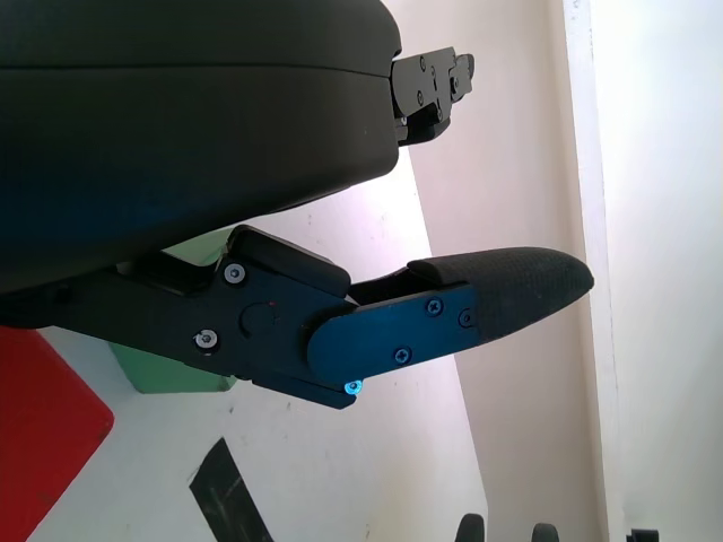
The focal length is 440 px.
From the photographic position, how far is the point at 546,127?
49.2 centimetres

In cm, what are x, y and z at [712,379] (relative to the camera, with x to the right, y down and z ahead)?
(49.6, 15.9, 61.8)

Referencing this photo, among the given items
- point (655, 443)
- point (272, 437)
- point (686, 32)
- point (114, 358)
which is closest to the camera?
point (114, 358)

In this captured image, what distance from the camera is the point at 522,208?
53.8 centimetres

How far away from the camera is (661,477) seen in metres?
0.703

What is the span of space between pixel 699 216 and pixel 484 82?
31.5 centimetres

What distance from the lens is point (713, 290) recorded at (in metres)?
0.569

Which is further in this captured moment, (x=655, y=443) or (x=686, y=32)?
(x=655, y=443)

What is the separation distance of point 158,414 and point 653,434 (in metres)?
0.756

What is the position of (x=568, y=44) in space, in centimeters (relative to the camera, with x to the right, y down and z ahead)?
(20.4, -21.7, 42.9)

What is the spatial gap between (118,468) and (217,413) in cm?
5.4

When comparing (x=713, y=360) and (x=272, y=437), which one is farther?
(x=713, y=360)

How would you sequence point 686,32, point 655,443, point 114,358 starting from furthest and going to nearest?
point 655,443 → point 686,32 → point 114,358

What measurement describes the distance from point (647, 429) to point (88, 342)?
780 millimetres

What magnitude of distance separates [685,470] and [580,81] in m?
0.631

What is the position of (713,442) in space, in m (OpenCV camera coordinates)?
(0.528, 0.262, 0.657)

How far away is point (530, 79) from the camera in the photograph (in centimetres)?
47.5

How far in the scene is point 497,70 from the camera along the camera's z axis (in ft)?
1.571

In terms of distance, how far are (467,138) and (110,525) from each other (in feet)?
1.602

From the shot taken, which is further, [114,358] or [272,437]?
[272,437]

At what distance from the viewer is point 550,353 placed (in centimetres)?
62.3

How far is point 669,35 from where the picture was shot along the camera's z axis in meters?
0.470

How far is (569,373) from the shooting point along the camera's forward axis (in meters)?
0.629
